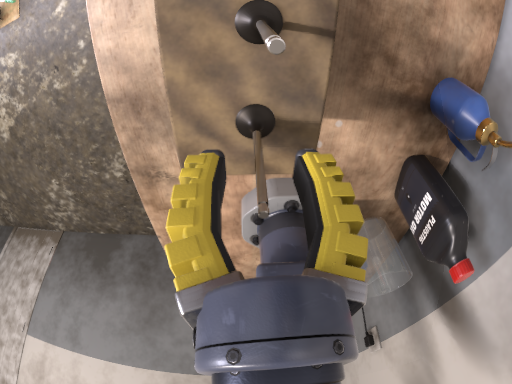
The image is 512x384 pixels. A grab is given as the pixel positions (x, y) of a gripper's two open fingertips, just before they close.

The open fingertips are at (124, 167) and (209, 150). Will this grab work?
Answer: No

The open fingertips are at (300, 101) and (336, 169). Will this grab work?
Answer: No

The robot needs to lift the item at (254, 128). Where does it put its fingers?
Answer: [[233, 173], [284, 168]]

